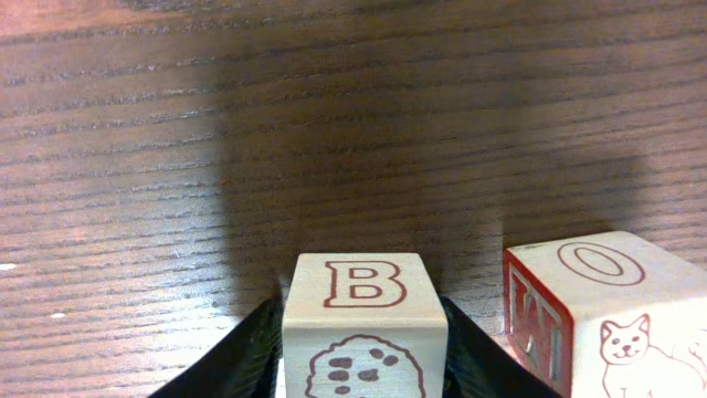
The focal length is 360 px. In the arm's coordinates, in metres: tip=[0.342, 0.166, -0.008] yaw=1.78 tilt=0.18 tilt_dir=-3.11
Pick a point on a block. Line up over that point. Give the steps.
Block: pixel (365, 320)
Where the gripper would land: (349, 329)
Offset right in the image ≈ 0.003 m
Offset up in the image ≈ 0.017 m
Image right, in the arm's axes = (cos(yaw), sin(yaw)) = (cos(1.78), sin(1.78)) = (-0.208, 0.978)
Image up, in the arm's axes = (-sin(yaw), cos(yaw)) = (-0.978, -0.208)
Move = offset right * image right + offset up * image up = 0.003 * (-0.208, 0.978) + 0.017 * (-0.978, -0.208) = (-0.017, -0.001) m
Goal = tip + move = (0.342, 0.166) + (-0.017, -0.001) = (0.325, 0.165) m
Length of the move = sqrt((-0.017)^2 + (-0.001)^2) = 0.017 m
Lined up before moving (within 0.02 m)? 0.017 < 0.02, so yes
